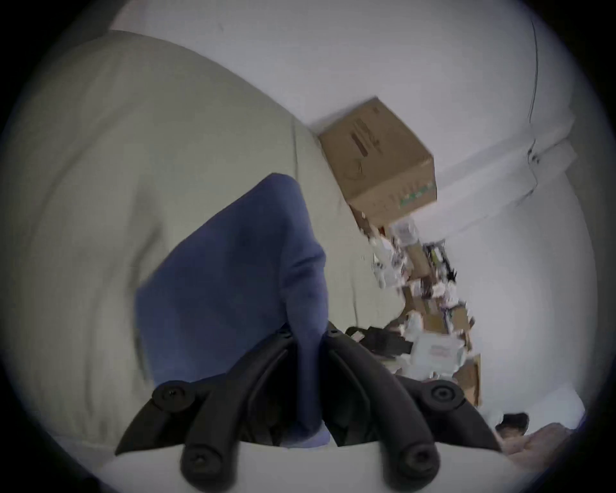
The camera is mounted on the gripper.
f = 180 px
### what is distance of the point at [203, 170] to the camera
27.4 centimetres

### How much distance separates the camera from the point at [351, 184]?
87.9 centimetres

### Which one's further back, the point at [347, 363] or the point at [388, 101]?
The point at [388, 101]

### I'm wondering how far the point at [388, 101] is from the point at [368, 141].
44.2 centimetres

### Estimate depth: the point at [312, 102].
85.2 centimetres

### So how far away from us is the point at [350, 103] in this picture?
89.3 centimetres

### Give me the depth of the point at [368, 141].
85.2 centimetres

